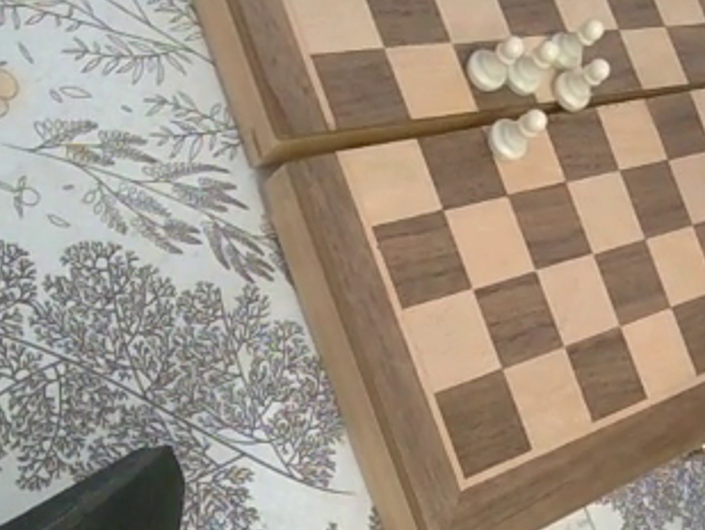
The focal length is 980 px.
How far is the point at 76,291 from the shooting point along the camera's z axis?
12.21 inches

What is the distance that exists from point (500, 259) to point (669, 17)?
16.8 cm

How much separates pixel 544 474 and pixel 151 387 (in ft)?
0.443

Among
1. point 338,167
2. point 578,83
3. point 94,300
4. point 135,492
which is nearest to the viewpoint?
point 135,492

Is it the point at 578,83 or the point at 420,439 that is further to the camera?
the point at 578,83

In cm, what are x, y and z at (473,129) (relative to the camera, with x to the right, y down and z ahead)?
(4.6, -5.0, 36.6)

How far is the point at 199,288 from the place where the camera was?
0.328m

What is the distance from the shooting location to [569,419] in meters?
0.346

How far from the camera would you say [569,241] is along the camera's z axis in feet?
1.221

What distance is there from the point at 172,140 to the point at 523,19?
0.497ft

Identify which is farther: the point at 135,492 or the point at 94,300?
the point at 94,300

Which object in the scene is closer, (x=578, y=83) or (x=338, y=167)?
(x=338, y=167)

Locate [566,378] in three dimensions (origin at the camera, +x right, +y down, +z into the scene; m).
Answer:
(0.079, 0.041, 0.351)

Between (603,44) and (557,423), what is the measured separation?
0.557 ft

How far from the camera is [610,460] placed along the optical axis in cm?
34.8

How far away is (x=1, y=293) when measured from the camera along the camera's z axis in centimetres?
30.0

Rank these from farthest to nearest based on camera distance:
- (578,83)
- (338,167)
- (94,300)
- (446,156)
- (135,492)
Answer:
(578,83)
(446,156)
(338,167)
(94,300)
(135,492)

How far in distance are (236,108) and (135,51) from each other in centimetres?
3.7

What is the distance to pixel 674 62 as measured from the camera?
0.433 meters

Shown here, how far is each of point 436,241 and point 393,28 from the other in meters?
0.081

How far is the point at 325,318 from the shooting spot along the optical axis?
1.080 feet

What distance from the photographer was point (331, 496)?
0.324 m

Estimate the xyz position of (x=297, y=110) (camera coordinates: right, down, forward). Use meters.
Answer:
(-0.017, -0.050, 0.334)
